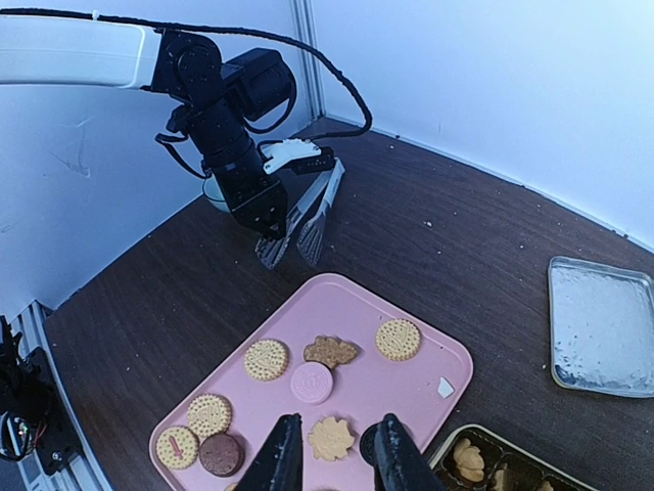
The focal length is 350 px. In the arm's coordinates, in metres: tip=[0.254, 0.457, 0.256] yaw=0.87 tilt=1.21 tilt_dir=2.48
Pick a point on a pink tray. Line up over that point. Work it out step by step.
Pink tray: pixel (330, 306)
Going straight down, the gripper lands at: (365, 490)
Offset right in the picture: about -0.029 m
Offset up in the picture: about 0.208 m
Picture right, in the arm's axes = (cos(yaw), sin(yaw)) = (cos(0.87), sin(0.87)) = (0.645, 0.764)
Picture up, in the arm's axes = (-sin(yaw), cos(yaw)) = (-0.764, 0.645)
Move = offset right * picture right + offset up * picture up = -0.029 * (0.645, 0.764) + 0.208 * (-0.764, 0.645) = (-0.178, 0.112) m
Target = tip + move = (0.254, 0.457) + (-0.178, 0.112) = (0.076, 0.569) m
Distance to move = sqrt((-0.178)^2 + 0.112^2) = 0.210 m
Lined up already (within 0.02 m)? 0.210 >= 0.02, so no
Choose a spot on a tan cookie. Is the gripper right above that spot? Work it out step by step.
Tan cookie: pixel (178, 445)
Going straight down, the gripper lands at: (365, 490)
Offset right in the picture: about -0.187 m
Offset up in the picture: about 0.036 m
Picture right, in the arm's axes = (cos(yaw), sin(yaw)) = (cos(0.87), sin(0.87)) = (0.645, 0.764)
Picture up, in the arm's axes = (-sin(yaw), cos(yaw)) = (-0.764, 0.645)
Move = offset right * picture right + offset up * picture up = -0.187 * (0.645, 0.764) + 0.036 * (-0.764, 0.645) = (-0.148, -0.120) m
Target = tip + move = (0.254, 0.457) + (-0.148, -0.120) = (0.106, 0.337) m
Distance to move = sqrt((-0.148)^2 + (-0.120)^2) = 0.191 m
Lined up (within 0.02 m)? 0.191 >= 0.02, so no
